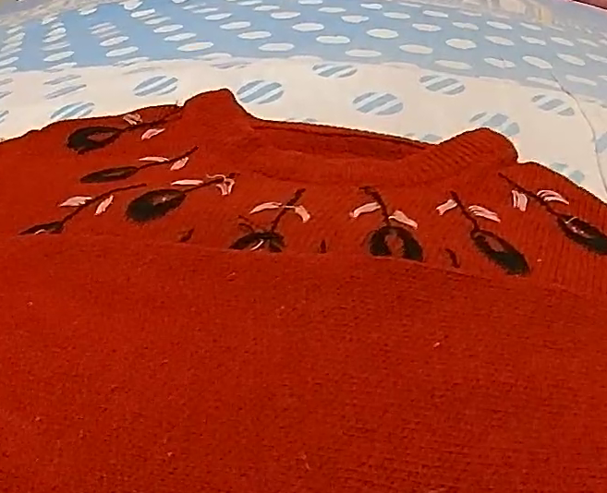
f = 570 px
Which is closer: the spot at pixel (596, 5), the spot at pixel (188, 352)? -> Between the spot at pixel (596, 5) and the spot at pixel (188, 352), the one that comes first in depth is the spot at pixel (188, 352).
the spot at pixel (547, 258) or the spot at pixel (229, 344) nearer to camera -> Of the spot at pixel (229, 344) and the spot at pixel (547, 258), the one nearer the lens is the spot at pixel (229, 344).
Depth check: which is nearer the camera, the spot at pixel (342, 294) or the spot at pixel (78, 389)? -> Looking at the spot at pixel (342, 294) and the spot at pixel (78, 389), the camera sits closer to the spot at pixel (78, 389).
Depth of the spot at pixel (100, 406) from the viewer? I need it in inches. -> Relative to the camera, the spot at pixel (100, 406) sits at a depth of 5.3 in.
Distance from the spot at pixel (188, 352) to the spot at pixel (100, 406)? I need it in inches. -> The spot at pixel (188, 352) lies at a distance from the spot at pixel (100, 406) of about 1.1 in.
